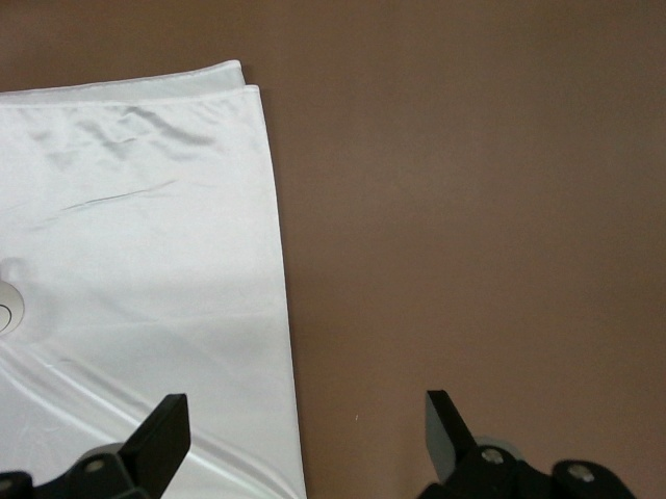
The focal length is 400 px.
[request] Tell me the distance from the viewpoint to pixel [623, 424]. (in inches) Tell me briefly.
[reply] Pixel [623, 424] appears at a camera distance of 25.5 inches.
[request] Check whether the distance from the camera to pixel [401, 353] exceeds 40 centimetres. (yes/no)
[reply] yes
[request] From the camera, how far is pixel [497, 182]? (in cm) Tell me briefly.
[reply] The camera is separated from pixel [497, 182] by 61.4 centimetres.
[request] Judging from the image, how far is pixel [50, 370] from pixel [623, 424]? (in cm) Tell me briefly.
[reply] The estimated distance from pixel [623, 424] to pixel [50, 370] is 92.2 centimetres.
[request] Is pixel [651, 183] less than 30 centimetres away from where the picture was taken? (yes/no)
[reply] no
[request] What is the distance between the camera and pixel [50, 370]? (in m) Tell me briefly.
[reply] In this image, the depth of pixel [50, 370] is roughly 0.628 metres.
